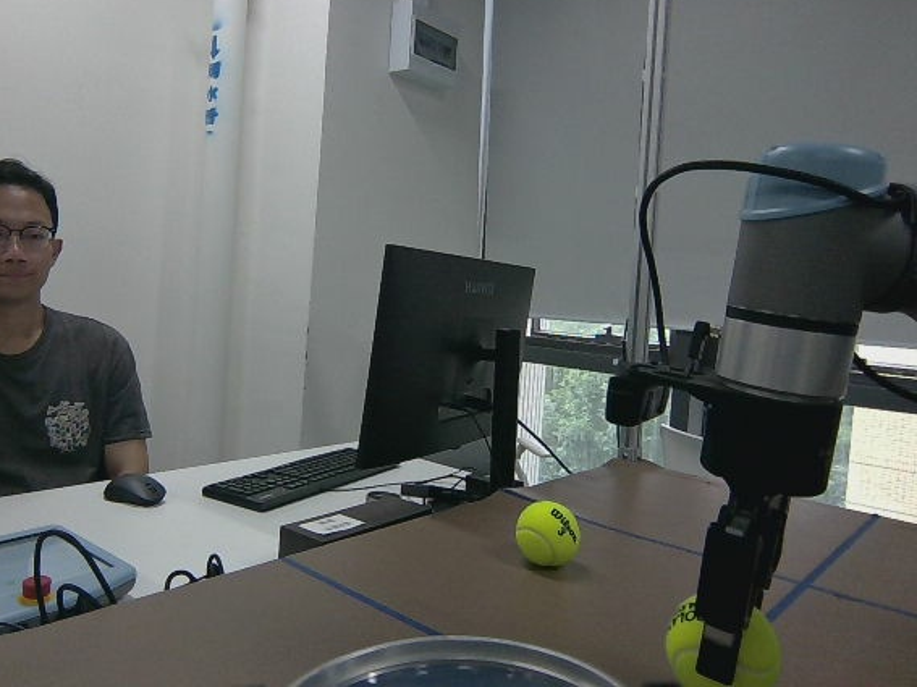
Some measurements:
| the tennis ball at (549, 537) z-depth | 79.3 centimetres. |
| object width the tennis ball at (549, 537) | 6.7 centimetres. |
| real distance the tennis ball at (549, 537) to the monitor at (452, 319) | 45.4 centimetres. |
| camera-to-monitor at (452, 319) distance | 118.2 centimetres. |
